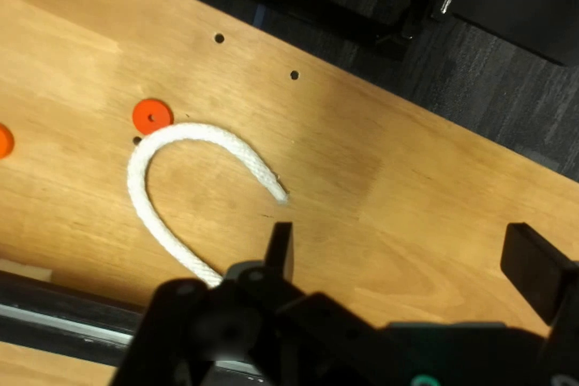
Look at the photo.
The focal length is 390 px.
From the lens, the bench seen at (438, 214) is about 45.3 cm away.
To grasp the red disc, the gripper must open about 4.0 cm.
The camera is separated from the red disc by 39.7 cm.
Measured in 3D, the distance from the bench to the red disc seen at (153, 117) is 32.5 cm.
